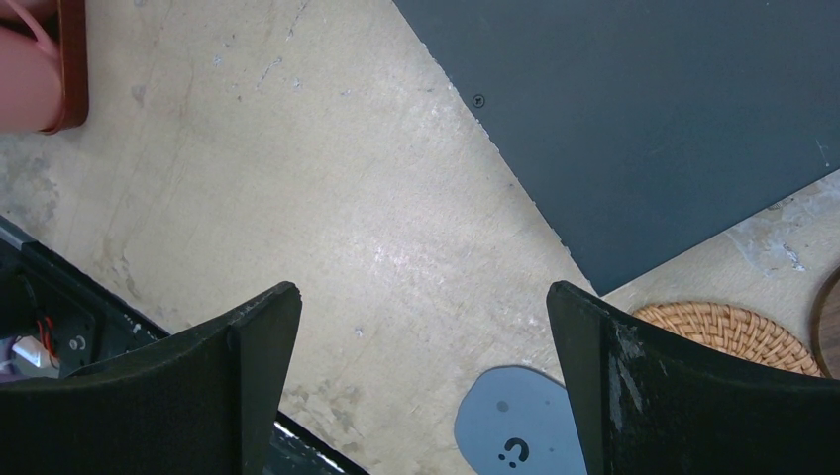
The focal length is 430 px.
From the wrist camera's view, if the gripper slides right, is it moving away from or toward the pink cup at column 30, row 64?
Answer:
Away from.
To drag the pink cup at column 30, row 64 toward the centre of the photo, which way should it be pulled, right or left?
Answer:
Right.
